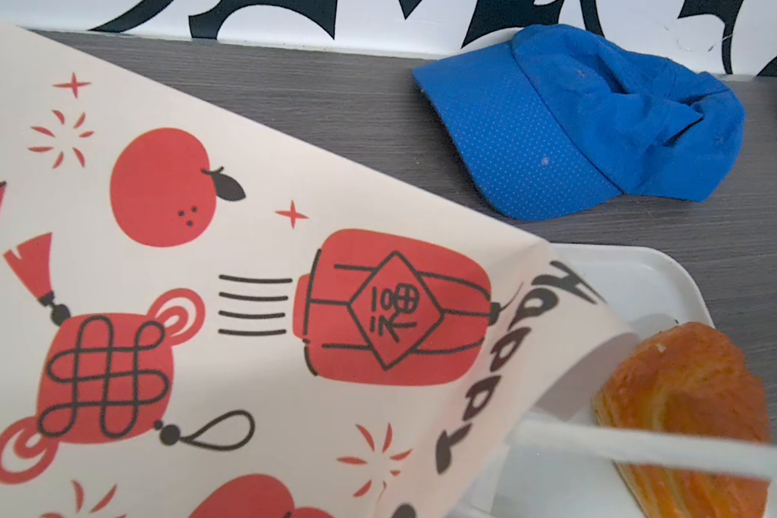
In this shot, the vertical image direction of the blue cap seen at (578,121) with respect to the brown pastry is up.
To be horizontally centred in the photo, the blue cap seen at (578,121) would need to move left.
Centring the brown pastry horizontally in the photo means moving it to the left.
